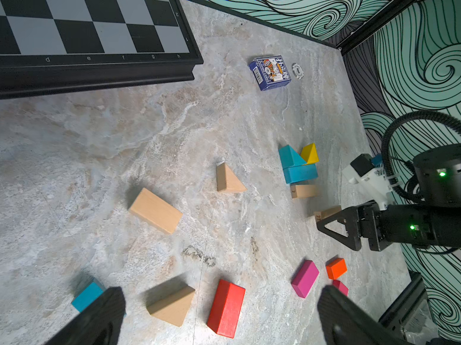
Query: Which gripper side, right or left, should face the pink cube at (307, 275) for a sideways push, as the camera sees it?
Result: right
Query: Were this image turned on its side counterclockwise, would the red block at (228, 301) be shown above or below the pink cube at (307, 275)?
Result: below
